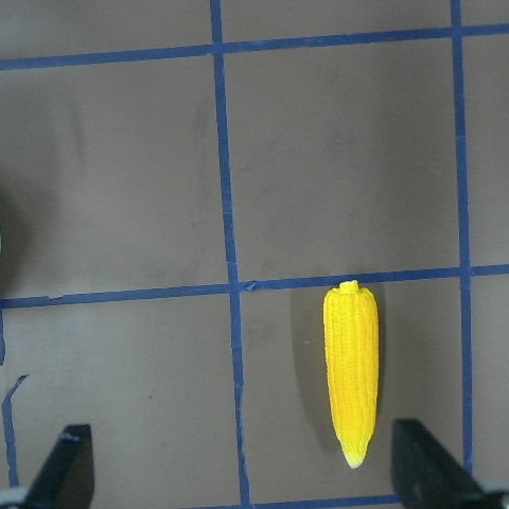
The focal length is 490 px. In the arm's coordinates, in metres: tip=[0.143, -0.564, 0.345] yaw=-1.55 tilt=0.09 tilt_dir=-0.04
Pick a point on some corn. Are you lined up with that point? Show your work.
Corn: at (350, 306)
Going straight down, the gripper lands at: (216, 306)
Gap right in the image ≈ 0.125 m
Gap up in the image ≈ 0.002 m
Image right, in the arm's axes = (cos(yaw), sin(yaw)) = (cos(-1.55), sin(-1.55)) = (0.021, -1.000)
Image up, in the arm's axes = (-sin(yaw), cos(yaw)) = (1.000, 0.021)
Move = gap right · image right + gap up · image up = 0.125 · (0.021, -1.000) + 0.002 · (1.000, 0.021) = (0.005, -0.125) m
Target = tip + move = (0.143, -0.564) + (0.005, -0.125) = (0.148, -0.689) m
Distance to move = √(0.005² + (-0.125)²) = 0.125 m
Lined up (within 0.02 m)? 0.125 ≥ 0.02, so no
